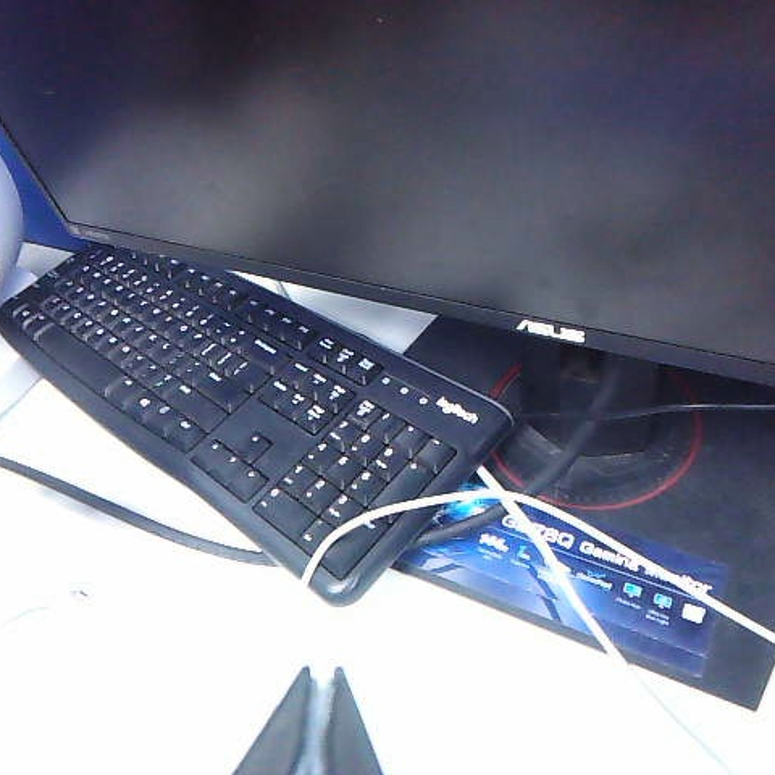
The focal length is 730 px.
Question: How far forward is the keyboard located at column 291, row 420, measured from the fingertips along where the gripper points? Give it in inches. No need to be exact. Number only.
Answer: 12

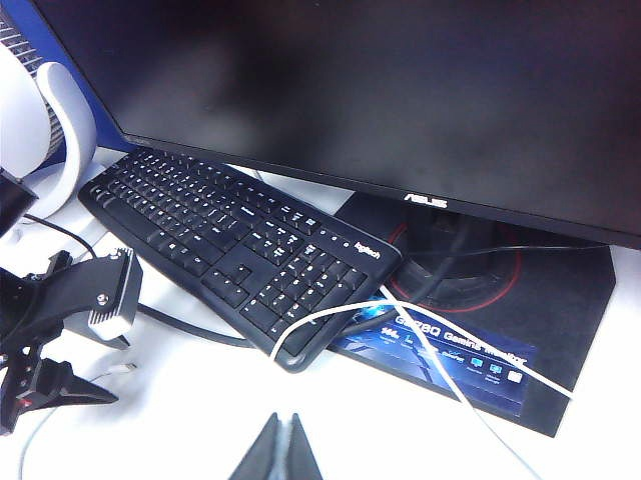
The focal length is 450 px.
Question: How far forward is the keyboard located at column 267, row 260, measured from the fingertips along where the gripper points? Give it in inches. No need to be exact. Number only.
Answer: 12

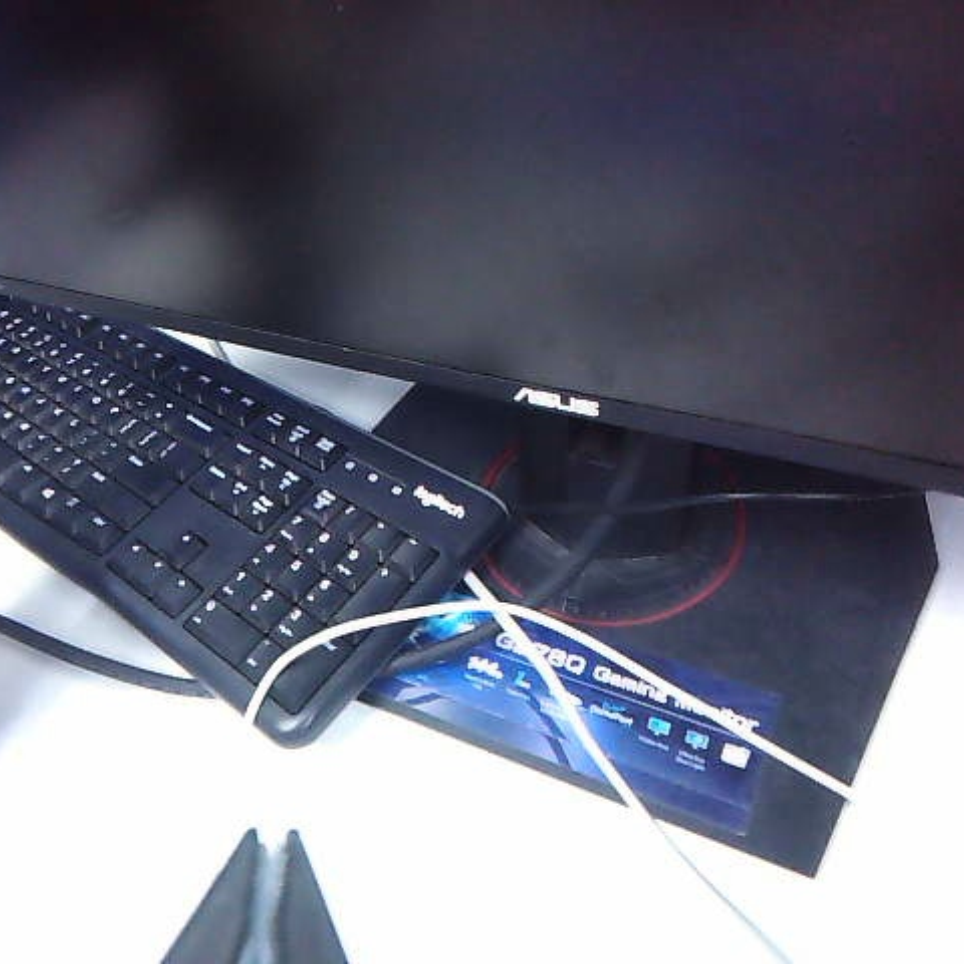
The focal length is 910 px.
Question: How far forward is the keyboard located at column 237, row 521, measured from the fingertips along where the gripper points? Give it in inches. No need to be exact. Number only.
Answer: 12

